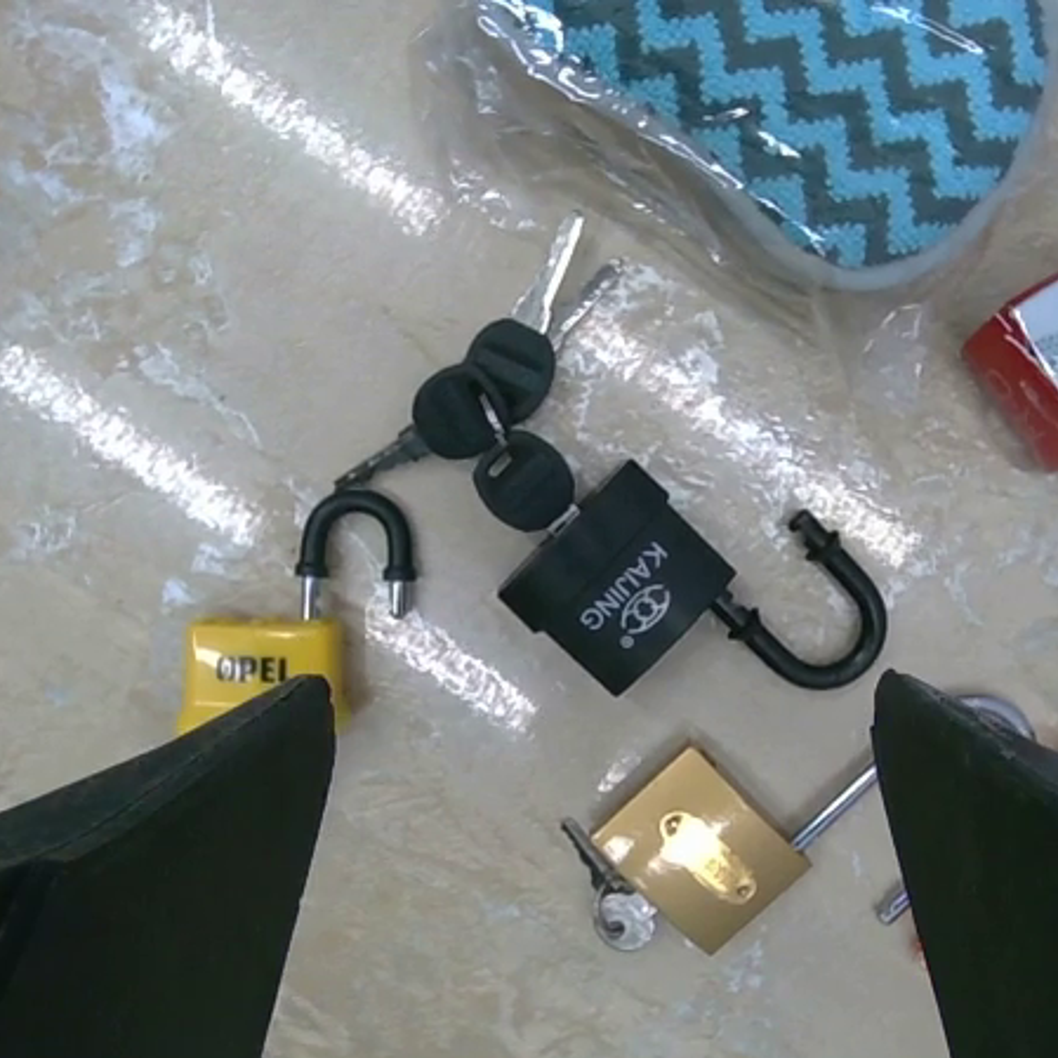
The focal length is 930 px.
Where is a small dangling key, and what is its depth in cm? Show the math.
Location: (526, 484)
Edge pixels: (492, 450), (559, 517)
Apparent span = √((559 - 492)² + (517 - 450)²) = 95 px
Real span ≈ 2.8 cm
Distance from the camera = focal length × real span / apparent span = 930 × 2.8 / 95 = 27.4 cm
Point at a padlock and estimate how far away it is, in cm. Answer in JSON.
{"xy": [232, 658], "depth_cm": 27.3}
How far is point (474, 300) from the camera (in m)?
0.285
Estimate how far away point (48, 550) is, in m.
0.295
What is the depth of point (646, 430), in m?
0.290
